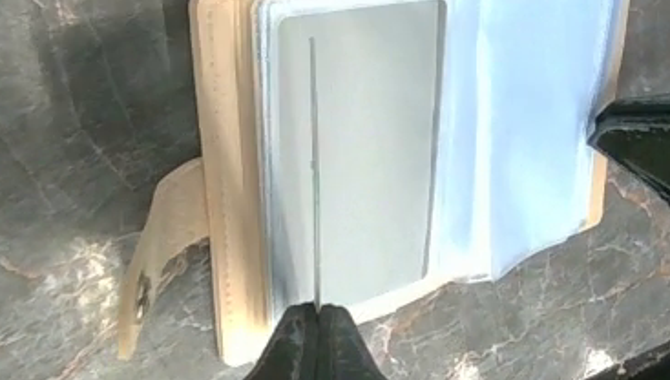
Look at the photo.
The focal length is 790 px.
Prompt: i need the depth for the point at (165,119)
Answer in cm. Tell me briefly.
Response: The point at (165,119) lies at roughly 18.7 cm from the camera.

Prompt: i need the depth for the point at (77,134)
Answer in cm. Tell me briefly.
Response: The point at (77,134) lies at roughly 17.6 cm from the camera.

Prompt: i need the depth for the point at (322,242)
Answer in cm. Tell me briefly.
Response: The point at (322,242) lies at roughly 21.8 cm from the camera.

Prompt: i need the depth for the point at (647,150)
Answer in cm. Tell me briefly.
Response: The point at (647,150) lies at roughly 25.7 cm from the camera.

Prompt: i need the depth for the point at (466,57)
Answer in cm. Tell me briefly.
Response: The point at (466,57) lies at roughly 22.8 cm from the camera.

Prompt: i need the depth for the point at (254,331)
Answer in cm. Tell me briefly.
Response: The point at (254,331) lies at roughly 21.6 cm from the camera.

